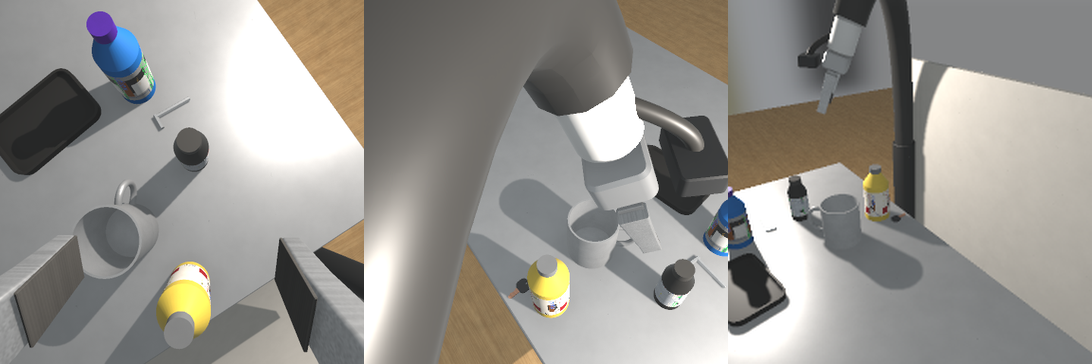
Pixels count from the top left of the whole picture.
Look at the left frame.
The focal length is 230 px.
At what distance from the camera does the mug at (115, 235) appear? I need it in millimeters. 385 mm
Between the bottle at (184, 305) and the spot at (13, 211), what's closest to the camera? the bottle at (184, 305)
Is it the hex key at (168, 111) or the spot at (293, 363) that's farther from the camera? the spot at (293, 363)
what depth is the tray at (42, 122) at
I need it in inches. 16.4 in
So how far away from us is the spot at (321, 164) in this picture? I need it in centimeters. 35.9 cm
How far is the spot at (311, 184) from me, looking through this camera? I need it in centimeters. 35.8 cm
